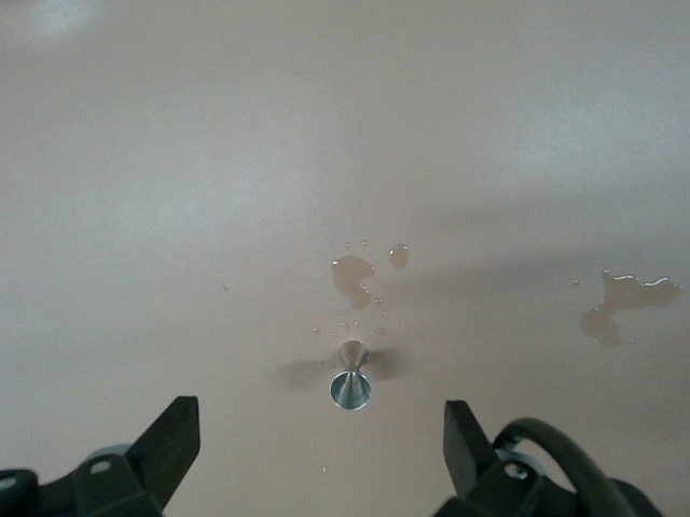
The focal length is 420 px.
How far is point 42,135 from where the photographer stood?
1.851 feet

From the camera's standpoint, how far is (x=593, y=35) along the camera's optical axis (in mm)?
527

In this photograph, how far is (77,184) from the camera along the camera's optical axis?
1.879 ft

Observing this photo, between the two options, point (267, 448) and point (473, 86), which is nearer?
point (473, 86)

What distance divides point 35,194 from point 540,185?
2.275 ft

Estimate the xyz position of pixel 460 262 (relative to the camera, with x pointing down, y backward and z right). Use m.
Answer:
(-0.001, -0.574, 0.154)

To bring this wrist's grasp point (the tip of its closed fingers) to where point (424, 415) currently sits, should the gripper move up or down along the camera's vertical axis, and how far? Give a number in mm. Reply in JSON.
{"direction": "down", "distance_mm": 160}

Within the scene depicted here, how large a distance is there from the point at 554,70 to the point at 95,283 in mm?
689

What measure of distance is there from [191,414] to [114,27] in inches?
23.07

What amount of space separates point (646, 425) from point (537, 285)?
26.8 centimetres

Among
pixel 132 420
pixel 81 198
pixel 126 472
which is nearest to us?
pixel 126 472

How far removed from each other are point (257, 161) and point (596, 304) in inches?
19.98

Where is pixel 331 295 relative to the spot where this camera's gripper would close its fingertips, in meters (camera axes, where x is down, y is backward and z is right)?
(-0.017, -0.421, -0.013)

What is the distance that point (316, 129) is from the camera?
553mm

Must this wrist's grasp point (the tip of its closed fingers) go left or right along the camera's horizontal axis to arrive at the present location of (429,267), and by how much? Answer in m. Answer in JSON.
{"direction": "right", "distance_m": 0.122}

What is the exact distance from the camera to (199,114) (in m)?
0.56

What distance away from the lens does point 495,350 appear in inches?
23.27

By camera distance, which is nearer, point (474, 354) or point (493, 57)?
point (493, 57)

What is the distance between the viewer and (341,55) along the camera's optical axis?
53.9 centimetres

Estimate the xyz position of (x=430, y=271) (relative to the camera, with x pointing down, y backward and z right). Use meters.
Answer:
(0.012, -0.577, 0.113)

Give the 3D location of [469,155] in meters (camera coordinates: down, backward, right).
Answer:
(-0.143, -0.553, 0.160)

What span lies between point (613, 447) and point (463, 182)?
0.45 meters

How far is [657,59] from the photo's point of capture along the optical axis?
52.9cm

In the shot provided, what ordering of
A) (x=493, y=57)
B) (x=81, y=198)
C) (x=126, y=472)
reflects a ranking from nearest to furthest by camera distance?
1. (x=126, y=472)
2. (x=493, y=57)
3. (x=81, y=198)

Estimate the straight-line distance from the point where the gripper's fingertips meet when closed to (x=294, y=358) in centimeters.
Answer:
44.7

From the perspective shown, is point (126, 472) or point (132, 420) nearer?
point (126, 472)

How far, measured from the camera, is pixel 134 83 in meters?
0.55
